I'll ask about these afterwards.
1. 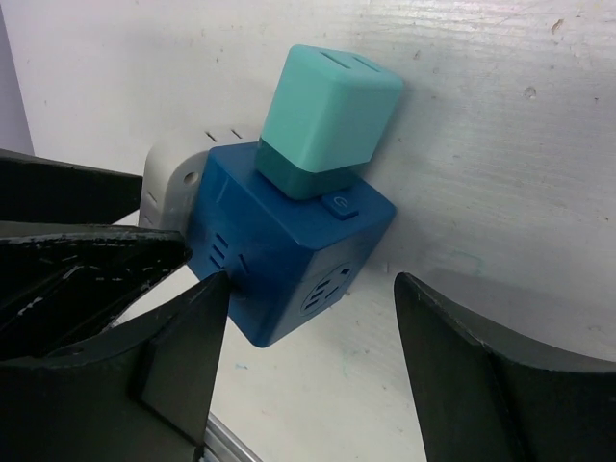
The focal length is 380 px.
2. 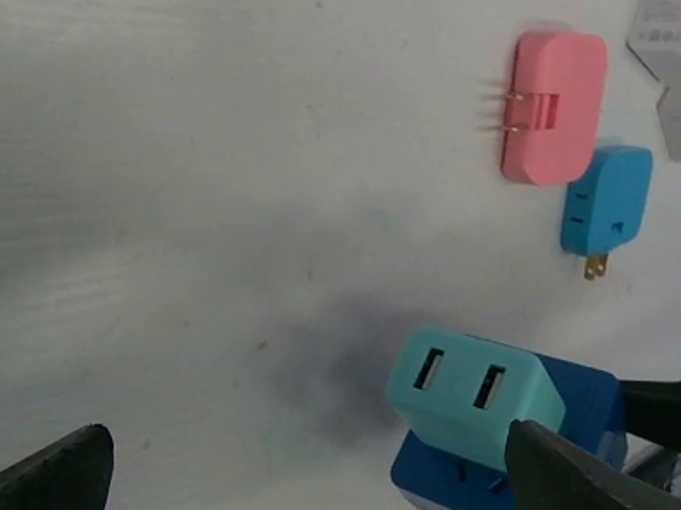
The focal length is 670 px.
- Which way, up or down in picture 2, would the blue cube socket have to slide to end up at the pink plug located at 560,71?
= up
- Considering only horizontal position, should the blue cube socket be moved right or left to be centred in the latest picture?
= left
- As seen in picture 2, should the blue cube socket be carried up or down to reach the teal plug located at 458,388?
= up
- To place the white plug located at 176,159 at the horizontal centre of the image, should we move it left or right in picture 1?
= right
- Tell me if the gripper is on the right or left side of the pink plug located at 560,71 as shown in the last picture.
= left
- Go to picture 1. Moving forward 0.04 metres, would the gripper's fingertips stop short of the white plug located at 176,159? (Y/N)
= N
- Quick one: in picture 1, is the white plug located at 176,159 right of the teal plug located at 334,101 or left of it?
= left
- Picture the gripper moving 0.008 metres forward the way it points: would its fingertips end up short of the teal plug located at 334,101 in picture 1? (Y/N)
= Y
